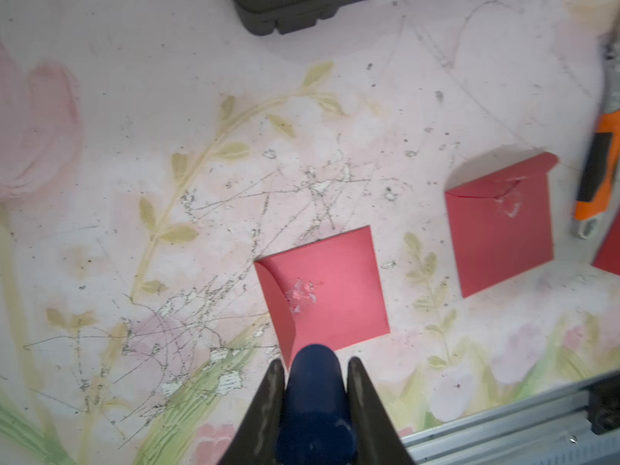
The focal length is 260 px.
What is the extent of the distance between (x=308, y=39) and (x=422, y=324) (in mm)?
268

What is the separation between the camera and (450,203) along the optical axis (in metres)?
0.243

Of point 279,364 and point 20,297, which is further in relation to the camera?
point 20,297

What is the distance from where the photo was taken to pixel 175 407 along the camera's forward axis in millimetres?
257

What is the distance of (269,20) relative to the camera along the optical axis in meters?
0.163

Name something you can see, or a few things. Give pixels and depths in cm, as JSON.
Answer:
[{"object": "dark navy-blue plastic cap", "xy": [313, 402], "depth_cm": 7.7}, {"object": "orange-and-black-handled adjustable wrench", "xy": [600, 169], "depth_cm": 24.2}]

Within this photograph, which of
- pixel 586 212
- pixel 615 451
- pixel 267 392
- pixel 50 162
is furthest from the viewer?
pixel 615 451

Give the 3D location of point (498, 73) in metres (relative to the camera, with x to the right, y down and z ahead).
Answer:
(0.164, -0.130, 0.221)

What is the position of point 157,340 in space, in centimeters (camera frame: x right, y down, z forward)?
(-13.6, 9.0, 23.9)

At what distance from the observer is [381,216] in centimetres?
23.8

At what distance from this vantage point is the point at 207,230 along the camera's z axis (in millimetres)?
221

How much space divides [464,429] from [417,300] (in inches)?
7.26

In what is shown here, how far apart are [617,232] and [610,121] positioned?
0.119 metres

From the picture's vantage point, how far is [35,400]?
23.7 centimetres

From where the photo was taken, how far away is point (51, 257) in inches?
8.29

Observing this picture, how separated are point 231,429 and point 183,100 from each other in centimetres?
29.1

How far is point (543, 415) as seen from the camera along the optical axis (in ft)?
1.075

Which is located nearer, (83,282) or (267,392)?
(267,392)
